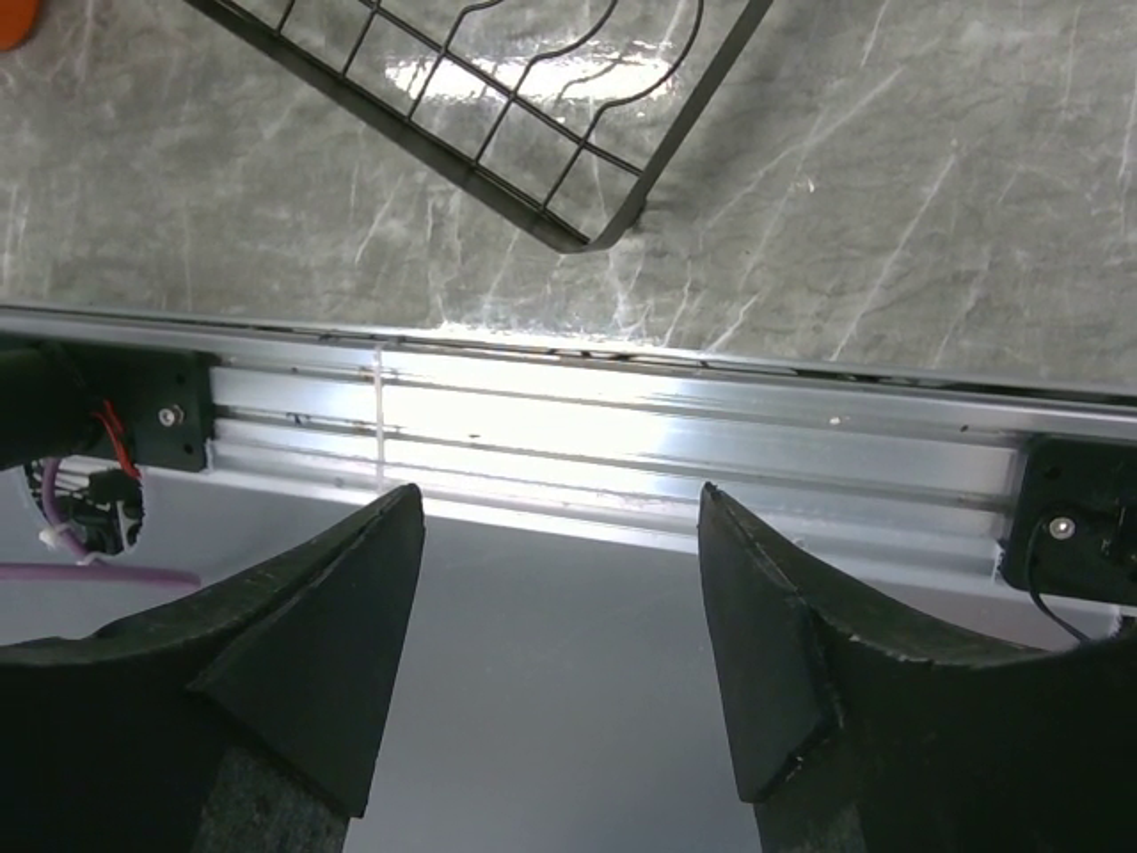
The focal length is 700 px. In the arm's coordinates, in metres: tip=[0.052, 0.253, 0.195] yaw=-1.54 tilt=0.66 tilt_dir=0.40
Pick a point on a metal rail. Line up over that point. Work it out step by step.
Metal rail: pixel (711, 438)
Spot straight below the gripper: (685, 360)
Gap right in the picture ~ 0.014 m
Gap up in the picture ~ -0.035 m
Picture right, in the arm's axes = (cos(yaw), sin(yaw)) = (cos(-1.54), sin(-1.54)) = (0.031, -1.000)
Picture up, in the arm's axes = (-sin(yaw), cos(yaw)) = (1.000, 0.031)
Move = gap right * picture right + gap up * picture up = 0.014 * (0.031, -1.000) + (-0.035) * (1.000, 0.031) = (-0.035, -0.015) m
Target = tip + move = (0.052, 0.253) + (-0.035, -0.015) = (0.017, 0.238) m
Length of the move = sqrt((-0.035)**2 + (-0.015)**2) = 0.038 m
Lined up before moving (within 0.02 m)? 0.038 >= 0.02, so no
